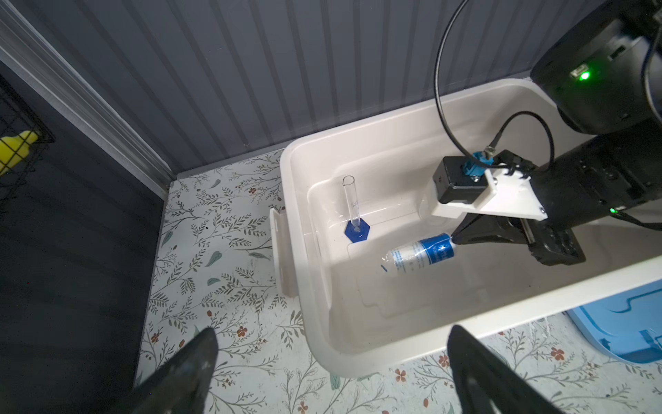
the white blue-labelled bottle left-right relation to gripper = right
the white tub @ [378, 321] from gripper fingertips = 0.262 m
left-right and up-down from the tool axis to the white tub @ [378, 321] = 0.069 m to the right, 0.193 m down
